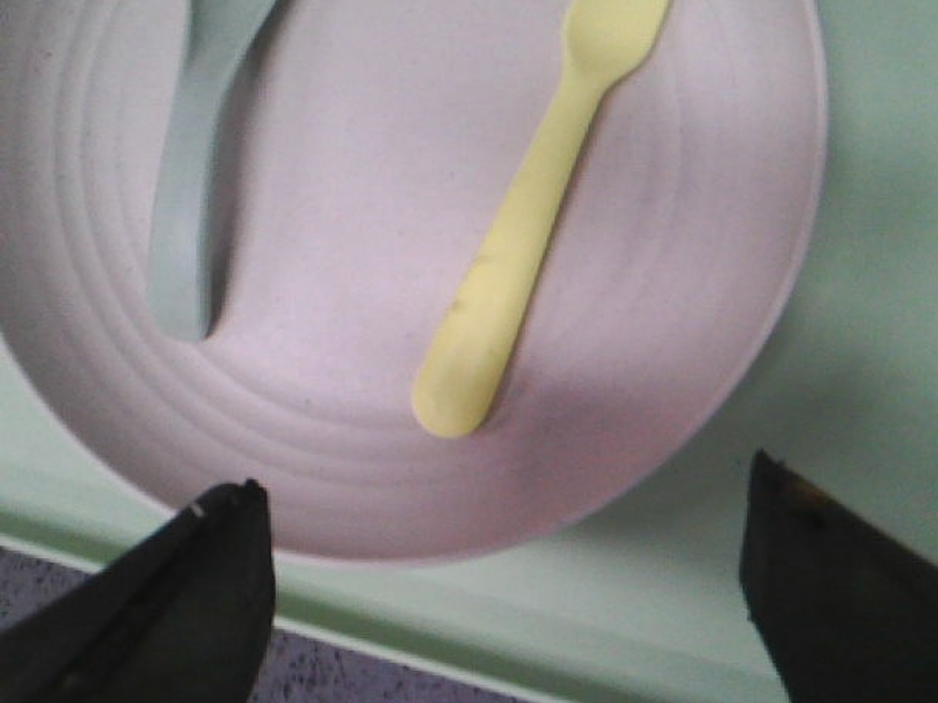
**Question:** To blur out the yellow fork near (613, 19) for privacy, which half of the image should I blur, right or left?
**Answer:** Right.

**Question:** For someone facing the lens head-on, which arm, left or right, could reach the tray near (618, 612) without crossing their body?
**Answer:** Left.

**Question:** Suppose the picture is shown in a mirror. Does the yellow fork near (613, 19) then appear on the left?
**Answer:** Yes.

